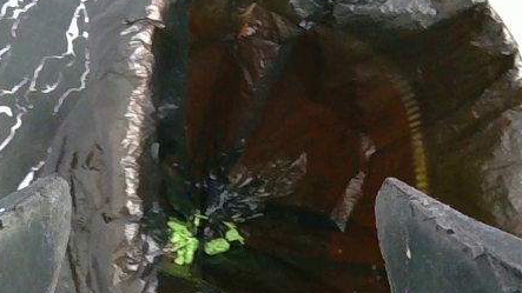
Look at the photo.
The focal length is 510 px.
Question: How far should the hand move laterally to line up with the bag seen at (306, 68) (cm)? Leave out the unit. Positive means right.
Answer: +6.4

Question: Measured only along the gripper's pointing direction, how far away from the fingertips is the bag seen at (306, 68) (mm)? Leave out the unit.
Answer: 215

